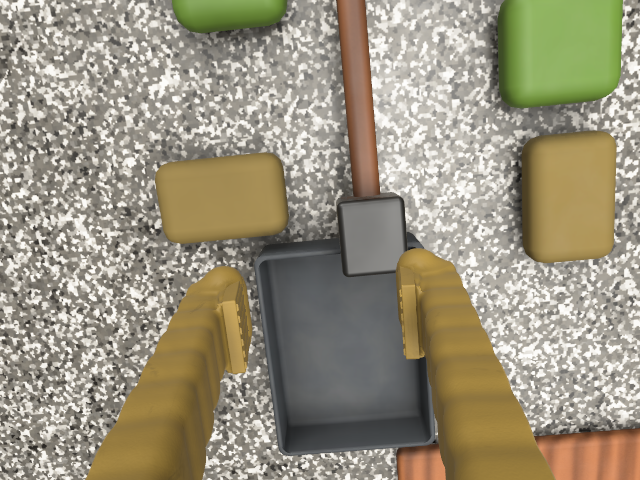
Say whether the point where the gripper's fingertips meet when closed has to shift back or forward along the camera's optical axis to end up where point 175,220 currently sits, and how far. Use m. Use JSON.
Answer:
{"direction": "forward", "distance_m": 0.195}

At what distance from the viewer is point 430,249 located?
469 mm

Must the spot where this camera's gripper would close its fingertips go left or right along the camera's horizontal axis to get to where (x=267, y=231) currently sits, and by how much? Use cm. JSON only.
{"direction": "left", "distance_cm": 4.8}

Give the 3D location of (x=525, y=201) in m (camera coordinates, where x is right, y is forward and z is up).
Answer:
(0.186, 0.437, 0.035)

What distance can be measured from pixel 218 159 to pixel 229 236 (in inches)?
2.70

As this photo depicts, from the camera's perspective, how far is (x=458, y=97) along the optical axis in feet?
1.438

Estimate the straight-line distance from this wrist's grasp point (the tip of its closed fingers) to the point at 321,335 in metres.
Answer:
0.261

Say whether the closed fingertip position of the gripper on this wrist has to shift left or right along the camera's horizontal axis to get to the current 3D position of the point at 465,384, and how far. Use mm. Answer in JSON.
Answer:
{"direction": "right", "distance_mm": 35}

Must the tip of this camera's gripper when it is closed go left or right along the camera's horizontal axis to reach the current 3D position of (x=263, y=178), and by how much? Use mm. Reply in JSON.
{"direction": "left", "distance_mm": 50}

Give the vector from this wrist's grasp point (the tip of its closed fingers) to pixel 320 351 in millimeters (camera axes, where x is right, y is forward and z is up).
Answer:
(-1, 257, -83)

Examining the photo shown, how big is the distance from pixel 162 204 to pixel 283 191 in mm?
107

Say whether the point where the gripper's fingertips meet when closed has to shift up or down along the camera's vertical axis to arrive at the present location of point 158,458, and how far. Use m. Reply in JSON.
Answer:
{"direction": "down", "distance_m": 0.018}

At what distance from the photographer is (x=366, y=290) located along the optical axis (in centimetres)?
47.4

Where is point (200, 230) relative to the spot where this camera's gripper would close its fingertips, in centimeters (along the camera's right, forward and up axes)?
(-10.7, 19.7, 3.8)

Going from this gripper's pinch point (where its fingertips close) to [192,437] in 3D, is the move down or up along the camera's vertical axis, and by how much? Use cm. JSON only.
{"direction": "down", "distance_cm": 2.3}

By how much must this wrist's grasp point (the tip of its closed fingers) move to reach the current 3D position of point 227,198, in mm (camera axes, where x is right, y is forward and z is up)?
(-82, 190, 66)

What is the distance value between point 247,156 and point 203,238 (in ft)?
0.274

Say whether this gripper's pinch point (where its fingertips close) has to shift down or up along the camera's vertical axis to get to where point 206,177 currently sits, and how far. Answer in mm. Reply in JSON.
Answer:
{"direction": "up", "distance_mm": 83}

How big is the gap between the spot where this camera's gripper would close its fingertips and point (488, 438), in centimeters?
13.7

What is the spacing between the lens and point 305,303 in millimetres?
478
